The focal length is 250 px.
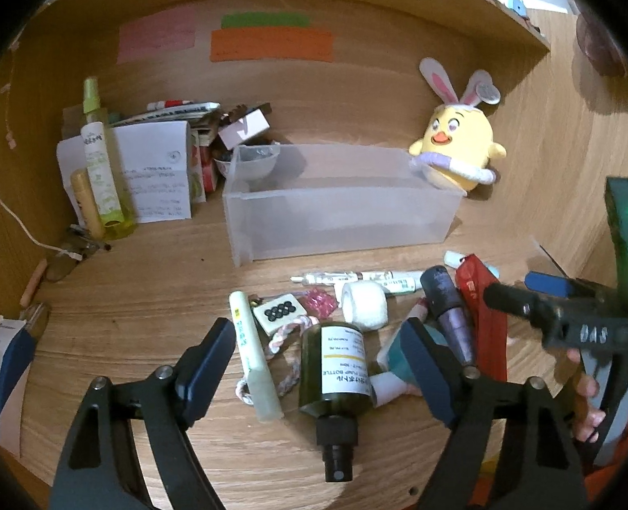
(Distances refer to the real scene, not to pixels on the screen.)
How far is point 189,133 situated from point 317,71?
0.821 ft

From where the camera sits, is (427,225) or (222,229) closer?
(427,225)

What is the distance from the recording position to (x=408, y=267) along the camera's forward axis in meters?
0.254

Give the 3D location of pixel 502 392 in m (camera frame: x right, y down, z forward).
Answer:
(0.062, 0.045, 0.056)

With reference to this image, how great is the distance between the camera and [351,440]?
10.2 centimetres

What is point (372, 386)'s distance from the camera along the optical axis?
133 millimetres

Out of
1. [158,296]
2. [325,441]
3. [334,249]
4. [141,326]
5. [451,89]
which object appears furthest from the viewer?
[451,89]

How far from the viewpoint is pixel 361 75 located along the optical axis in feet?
1.215

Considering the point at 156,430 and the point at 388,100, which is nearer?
the point at 156,430

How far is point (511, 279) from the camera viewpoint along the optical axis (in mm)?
243

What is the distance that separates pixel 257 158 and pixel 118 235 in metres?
0.223

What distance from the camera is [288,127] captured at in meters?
0.409

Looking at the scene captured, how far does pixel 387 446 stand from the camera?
11.7 centimetres

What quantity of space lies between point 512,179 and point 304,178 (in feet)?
1.286

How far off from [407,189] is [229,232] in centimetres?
17.0

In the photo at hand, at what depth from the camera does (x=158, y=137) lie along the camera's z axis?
23.4 centimetres

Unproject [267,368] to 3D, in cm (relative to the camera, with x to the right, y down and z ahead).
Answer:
(-2.9, 7.0, 14.3)

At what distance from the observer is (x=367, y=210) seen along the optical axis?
0.765 feet

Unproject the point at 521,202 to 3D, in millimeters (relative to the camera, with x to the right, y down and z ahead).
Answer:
(385, -99, 344)

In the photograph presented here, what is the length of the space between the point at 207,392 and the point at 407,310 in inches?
7.05

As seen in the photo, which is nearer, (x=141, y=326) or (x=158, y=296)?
(x=141, y=326)

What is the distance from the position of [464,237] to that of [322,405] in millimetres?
304

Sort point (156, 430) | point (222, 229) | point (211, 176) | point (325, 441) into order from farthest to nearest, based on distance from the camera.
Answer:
point (211, 176), point (222, 229), point (325, 441), point (156, 430)
